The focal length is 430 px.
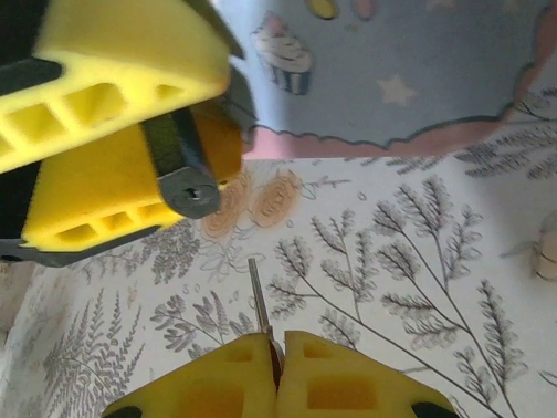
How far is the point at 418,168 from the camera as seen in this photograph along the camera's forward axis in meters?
0.149

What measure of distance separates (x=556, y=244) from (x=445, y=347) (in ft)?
0.126

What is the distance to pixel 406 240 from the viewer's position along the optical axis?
0.462ft

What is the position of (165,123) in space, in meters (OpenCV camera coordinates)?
(-0.026, -0.019, 0.096)

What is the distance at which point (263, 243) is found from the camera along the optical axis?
196 millimetres

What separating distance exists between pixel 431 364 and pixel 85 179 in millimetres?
107

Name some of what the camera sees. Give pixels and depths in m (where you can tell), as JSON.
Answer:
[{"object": "floral tablecloth", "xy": [410, 292], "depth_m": 0.132}, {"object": "thin key", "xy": [259, 301]}, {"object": "dark padlock", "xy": [186, 169], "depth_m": 0.094}, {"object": "pastel tin box", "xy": [432, 27]}]

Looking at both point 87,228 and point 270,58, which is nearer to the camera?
point 270,58

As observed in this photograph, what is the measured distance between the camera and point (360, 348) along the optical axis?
136 mm

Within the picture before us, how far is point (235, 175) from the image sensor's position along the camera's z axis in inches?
4.69

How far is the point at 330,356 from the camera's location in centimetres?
8.0

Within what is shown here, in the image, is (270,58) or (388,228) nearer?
(270,58)

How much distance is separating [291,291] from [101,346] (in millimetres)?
167

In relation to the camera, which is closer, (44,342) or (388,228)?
(388,228)

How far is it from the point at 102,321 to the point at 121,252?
0.168ft

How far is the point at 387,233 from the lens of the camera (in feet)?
0.484

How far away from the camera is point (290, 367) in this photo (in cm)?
7.6

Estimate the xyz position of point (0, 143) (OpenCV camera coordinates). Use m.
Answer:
(-0.056, -0.013, 0.085)
